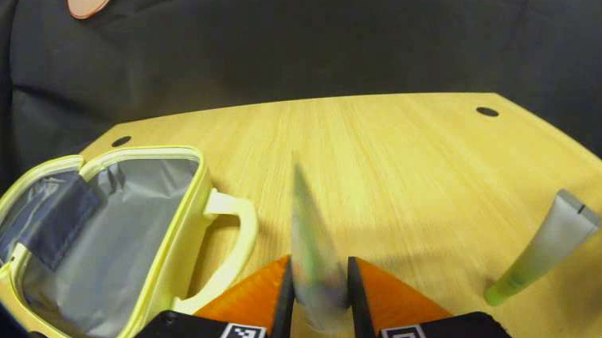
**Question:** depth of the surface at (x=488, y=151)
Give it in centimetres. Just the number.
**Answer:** 32.1

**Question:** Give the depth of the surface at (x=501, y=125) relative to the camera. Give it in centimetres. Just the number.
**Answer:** 37.9

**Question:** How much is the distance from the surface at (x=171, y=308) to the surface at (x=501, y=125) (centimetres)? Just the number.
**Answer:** 58.7

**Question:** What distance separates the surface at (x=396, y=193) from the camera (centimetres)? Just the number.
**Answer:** 28.5

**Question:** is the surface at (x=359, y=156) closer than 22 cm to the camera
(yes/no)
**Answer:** no

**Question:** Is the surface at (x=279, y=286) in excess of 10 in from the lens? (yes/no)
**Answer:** no

